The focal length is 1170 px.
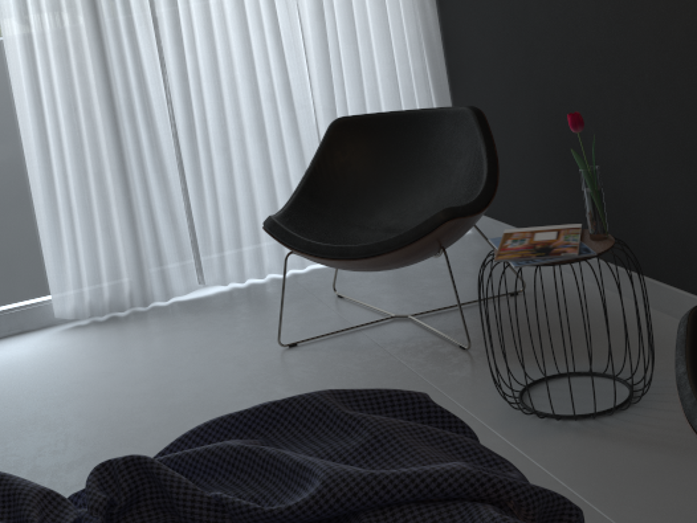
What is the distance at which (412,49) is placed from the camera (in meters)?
5.04

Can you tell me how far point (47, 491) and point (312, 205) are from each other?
266cm

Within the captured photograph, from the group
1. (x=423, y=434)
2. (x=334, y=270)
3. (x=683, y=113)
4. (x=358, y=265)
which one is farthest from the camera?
(x=334, y=270)

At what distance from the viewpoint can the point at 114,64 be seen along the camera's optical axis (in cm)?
464

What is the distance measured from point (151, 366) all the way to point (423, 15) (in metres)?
1.94

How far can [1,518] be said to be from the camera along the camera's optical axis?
174 centimetres

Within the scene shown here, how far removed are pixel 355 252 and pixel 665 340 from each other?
975 mm

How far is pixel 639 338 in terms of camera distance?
347cm

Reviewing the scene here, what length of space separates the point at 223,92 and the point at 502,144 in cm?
116

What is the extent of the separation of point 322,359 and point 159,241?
1148 mm

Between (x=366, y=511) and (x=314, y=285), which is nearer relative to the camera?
(x=366, y=511)

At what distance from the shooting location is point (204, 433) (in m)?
1.97

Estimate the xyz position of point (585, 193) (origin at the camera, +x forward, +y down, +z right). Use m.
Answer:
(3.27, -0.19, 0.64)

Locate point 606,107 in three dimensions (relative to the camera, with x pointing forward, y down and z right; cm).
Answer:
(398, -52, 86)

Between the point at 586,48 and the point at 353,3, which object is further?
the point at 353,3

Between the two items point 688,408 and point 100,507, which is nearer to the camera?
point 100,507

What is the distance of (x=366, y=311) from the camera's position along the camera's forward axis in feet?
14.5

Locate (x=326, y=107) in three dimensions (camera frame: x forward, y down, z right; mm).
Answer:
(4949, -647, -90)

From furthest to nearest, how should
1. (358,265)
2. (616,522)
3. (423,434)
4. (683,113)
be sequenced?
(358,265) > (683,113) > (616,522) > (423,434)

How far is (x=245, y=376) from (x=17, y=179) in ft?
4.71

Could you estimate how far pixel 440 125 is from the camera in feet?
14.3

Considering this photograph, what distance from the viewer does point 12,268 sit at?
15.6 feet

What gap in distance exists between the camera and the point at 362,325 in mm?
4244
